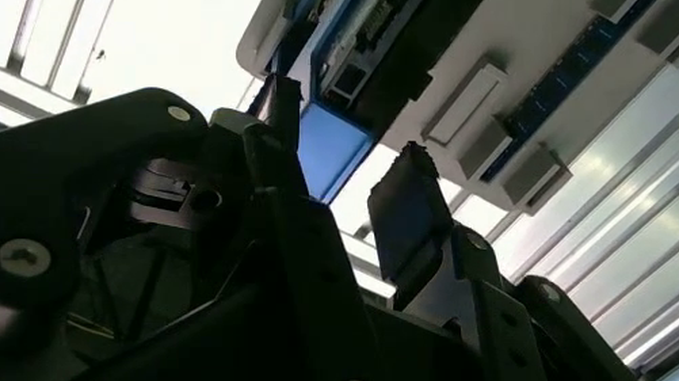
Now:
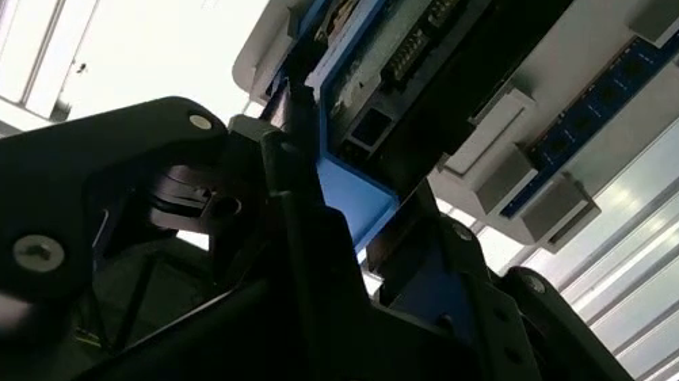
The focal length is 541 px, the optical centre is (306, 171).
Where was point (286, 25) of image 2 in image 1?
[282, 9]
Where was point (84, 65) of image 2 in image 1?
[103, 52]
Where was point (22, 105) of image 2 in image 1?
[48, 88]
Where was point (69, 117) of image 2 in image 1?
[90, 99]
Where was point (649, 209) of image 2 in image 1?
[622, 175]
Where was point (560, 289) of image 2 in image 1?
[543, 254]
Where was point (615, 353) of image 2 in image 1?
[598, 315]
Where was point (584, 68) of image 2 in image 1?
[553, 44]
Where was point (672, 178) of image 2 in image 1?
[641, 146]
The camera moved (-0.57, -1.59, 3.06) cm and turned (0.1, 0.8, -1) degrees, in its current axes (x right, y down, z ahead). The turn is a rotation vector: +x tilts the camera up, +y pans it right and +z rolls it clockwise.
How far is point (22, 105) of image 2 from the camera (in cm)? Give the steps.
Match in image 1: (48, 88)
Lens distortion: small
Without the rotation = (48, 88) rotated by (-0.1, -0.8, 1) degrees = (40, 84)
Shift in y = 84 - 105 = -21 px
Pixels from centre = 84 - 171 = -87 px
Depth = (focal length * move down - pixels from centre * move ahead) / shift = (541 * (-1.59) - (-87) * 3.06) / (-21) = (-860.19 - (-266.22)) / (-21) = -593.97 / (-21) = 28.3 cm
